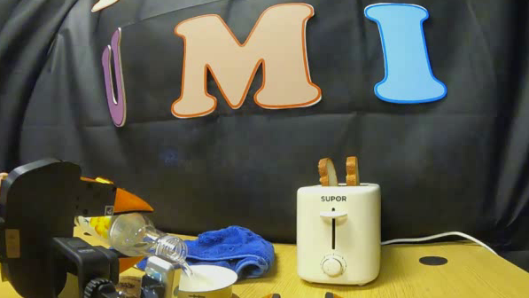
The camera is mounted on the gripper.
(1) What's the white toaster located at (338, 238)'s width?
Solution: Roughly 12.5 centimetres.
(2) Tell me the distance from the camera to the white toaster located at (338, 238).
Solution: That's 39.2 centimetres.
